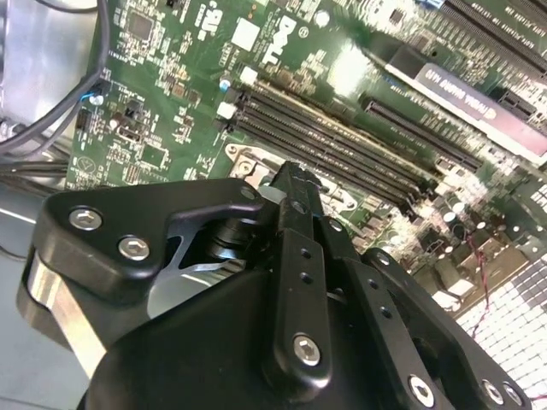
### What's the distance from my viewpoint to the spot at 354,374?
The spot at 354,374 sits about 7.0 centimeters away.

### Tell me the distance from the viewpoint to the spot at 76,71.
21.0 centimeters from the camera.

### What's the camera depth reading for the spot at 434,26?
The spot at 434,26 sits about 18.0 centimeters away.

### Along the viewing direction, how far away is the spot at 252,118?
Around 20.7 centimeters.

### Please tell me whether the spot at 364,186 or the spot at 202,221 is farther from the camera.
The spot at 364,186 lies farther out.

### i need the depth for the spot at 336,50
Somewhere near 18.8 centimeters.

